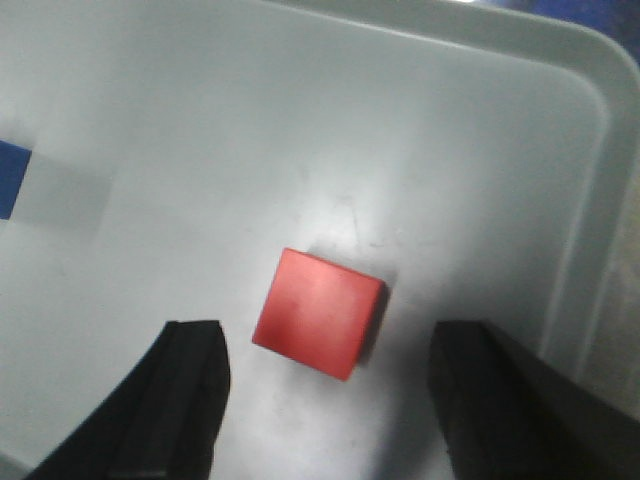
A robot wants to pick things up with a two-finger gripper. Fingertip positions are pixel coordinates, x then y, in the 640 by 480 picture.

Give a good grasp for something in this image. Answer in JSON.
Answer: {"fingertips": [[267, 282], [407, 334]]}

